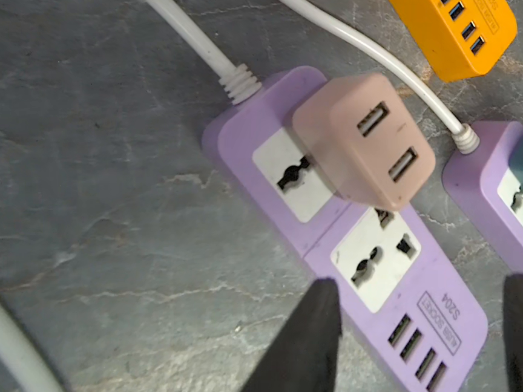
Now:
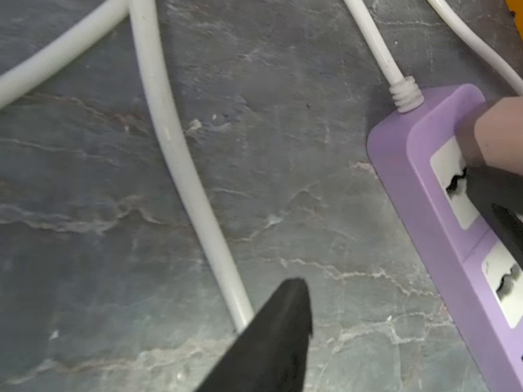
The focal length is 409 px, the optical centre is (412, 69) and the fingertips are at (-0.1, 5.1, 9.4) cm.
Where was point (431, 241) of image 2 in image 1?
[280, 239]
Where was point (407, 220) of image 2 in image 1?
[260, 220]
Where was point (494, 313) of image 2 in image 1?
[351, 301]
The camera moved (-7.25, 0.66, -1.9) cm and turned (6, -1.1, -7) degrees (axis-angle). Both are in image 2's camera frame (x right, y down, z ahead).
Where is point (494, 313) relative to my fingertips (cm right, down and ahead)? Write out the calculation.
In image 1: (351, 301)
Lens distortion: small
Corrected for the turn = (351, 301) rotated by (-6, 1.1, 7) degrees = (323, 351)
Parallax in x = 323 - 494 = -171 px
Pixels from centre = 323 - 412 = -89 px
Depth = (focal length × move right - pixels from centre × move ahead) / parallax = (409 × (-7.25) - (-89) × (-1.9)) / (-171) = (-2965.25 - 169.1) / (-171) = -3134.35 / (-171) = 18.3 cm
Right of the camera ≈ 3.7 cm
Down from the camera ≈ 10.2 cm
From the fingertips = (right, down, depth) - fingertips = (3.7, 10.2, 18.3) - (-0.1, 5.1, 9.4) = (3.8, 5.1, 8.9) cm
Is that point where the fingertips would close? no
